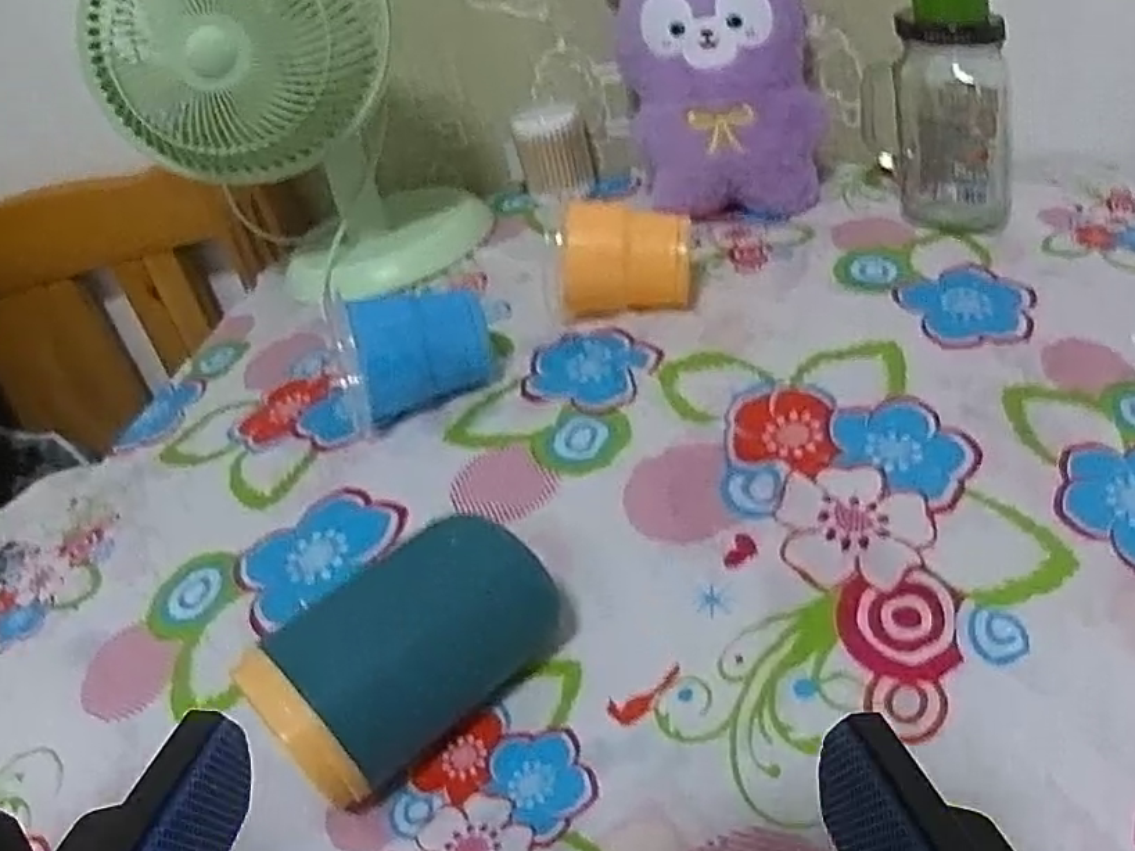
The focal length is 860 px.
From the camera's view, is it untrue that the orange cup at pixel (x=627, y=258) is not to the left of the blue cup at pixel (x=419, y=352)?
no
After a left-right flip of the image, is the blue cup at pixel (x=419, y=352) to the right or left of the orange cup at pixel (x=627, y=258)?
right
